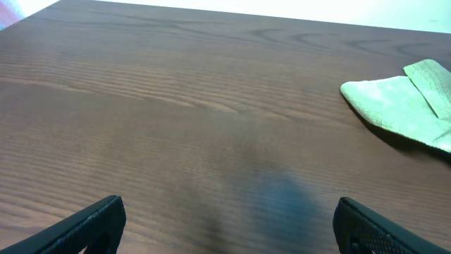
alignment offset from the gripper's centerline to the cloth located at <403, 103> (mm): right by 257, down by 42
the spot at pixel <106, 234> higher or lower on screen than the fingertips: lower
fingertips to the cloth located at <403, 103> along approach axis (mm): 242
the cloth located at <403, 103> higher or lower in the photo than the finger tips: higher
